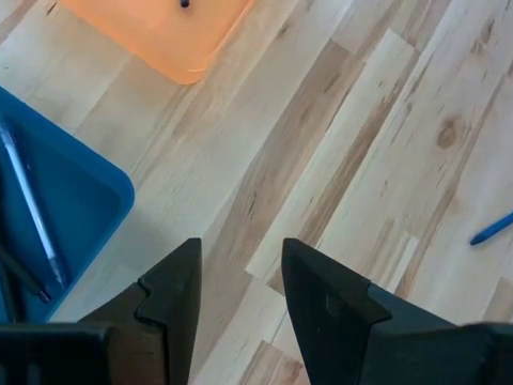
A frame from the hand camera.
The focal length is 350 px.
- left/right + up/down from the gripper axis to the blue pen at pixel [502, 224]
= Right 27.6 cm and down 8.8 cm.
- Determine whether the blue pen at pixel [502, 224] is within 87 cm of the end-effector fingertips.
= Yep.
